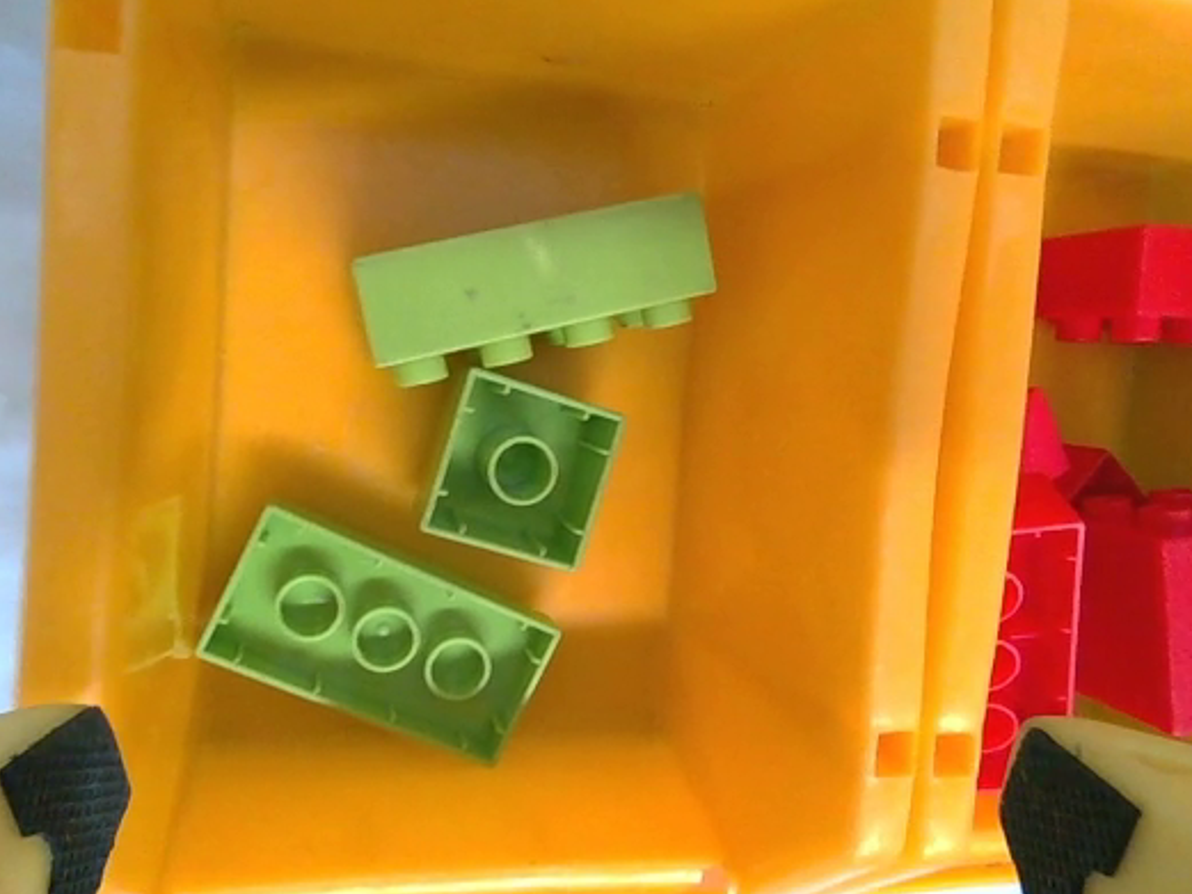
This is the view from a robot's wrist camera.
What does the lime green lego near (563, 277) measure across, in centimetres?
Probably around 1.9 centimetres.

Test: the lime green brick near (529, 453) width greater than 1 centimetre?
Yes

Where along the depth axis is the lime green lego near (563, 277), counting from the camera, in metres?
About 0.158 metres.

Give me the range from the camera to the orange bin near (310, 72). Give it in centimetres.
About 17.5 centimetres.

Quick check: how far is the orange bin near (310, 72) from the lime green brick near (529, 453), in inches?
About 3.4 inches.

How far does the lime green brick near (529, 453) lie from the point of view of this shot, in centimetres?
Its depth is about 17.3 centimetres.

